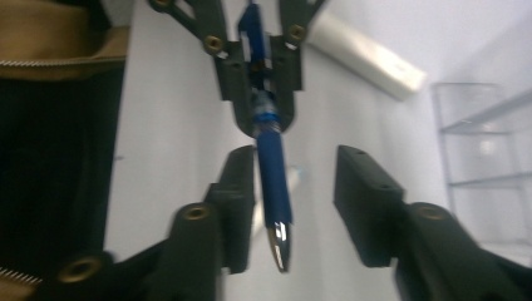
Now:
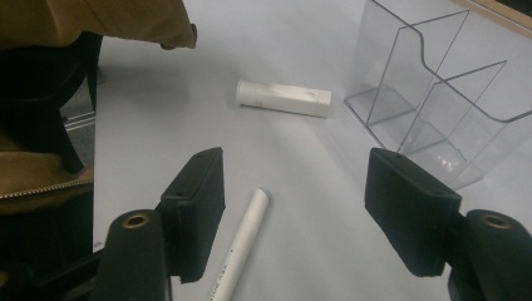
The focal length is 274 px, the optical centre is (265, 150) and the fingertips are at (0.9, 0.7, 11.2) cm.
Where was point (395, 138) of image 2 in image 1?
[465, 161]
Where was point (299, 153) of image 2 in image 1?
[351, 135]
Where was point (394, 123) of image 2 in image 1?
[473, 140]
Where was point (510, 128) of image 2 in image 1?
out of view
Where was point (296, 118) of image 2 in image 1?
[365, 88]
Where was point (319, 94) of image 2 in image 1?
[410, 74]
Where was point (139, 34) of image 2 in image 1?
out of view
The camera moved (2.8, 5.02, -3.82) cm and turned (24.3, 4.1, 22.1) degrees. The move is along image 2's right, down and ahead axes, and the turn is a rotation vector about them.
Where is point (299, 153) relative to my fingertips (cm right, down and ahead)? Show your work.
Match in image 1: (351, 135)
Lens distortion: small
Corrected for the turn = (351, 135) rotated by (-24.3, -4.1, -22.1) degrees = (344, 222)
Disparity in y = 222 - 153 = 69 px
Pixels from centre = 222 - 150 = 72 px
Depth = (focal length * move down - pixels from centre * move ahead) / disparity = (274 * 5.02 - 72 * (-3.82)) / 69 = (1375.48 - (-275.04)) / 69 = 1650.52 / 69 = 23.9 cm
Right of the camera = (x - centre x) * depth / focal length = (299 - 265) * 23.9 / 274 = 3.0 cm
Down from the camera = (y - centre y) * depth / focal length = (153 - 150) * 23.9 / 274 = 0.3 cm
Offset = (right, down, depth) - fingertips = (3.0, 0.3, 23.9) - (0.9, 0.7, 11.2) = (2.1, -0.4, 12.7) cm
Between the fingers? no
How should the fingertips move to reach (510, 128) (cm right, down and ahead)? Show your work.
Match in image 1: out of view, so can't triangulate
Depth by eye: about 14.4 cm
Right of the camera = (x - centre x) * depth / focal length = (510 - 265) * 14.4 / 274 = 12.9 cm
Down from the camera = (y - centre y) * depth / focal length = (128 - 150) * 14.4 / 274 = -1.2 cm
Offset = (right, down, depth) - fingertips = (12.9, -1.2, 14.4) - (0.9, 0.7, 11.2) = (12.0, -1.9, 3.2) cm
Between the fingers? no
